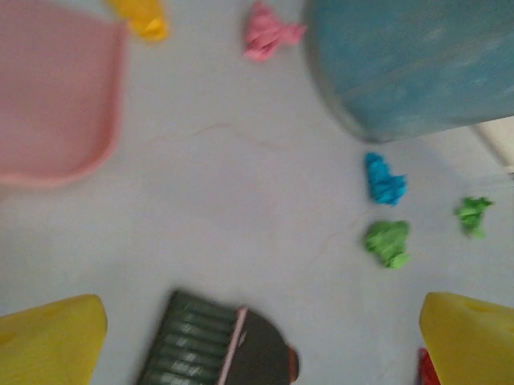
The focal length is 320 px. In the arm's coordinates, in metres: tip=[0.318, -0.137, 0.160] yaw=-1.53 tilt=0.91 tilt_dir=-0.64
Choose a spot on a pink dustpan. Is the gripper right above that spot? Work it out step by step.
Pink dustpan: at (63, 56)
Going straight down, the gripper lands at: (124, 283)
Offset right in the image ≈ -0.049 m
Offset up in the image ≈ 0.142 m
Image right, in the arm's axes = (cos(yaw), sin(yaw)) = (cos(-1.53), sin(-1.53)) = (0.041, -0.999)
Image up, in the arm's axes = (-sin(yaw), cos(yaw)) = (0.999, 0.041)
Move = offset right × image right + offset up × image up = -0.049 × (0.041, -0.999) + 0.142 × (0.999, 0.041) = (0.140, 0.055) m
Goal = tip + move = (0.318, -0.137) + (0.140, 0.055) = (0.458, -0.082) m
Length of the move = √(0.140² + 0.055²) = 0.150 m
Lined up (within 0.02 m)? 0.150 ≥ 0.02, so no
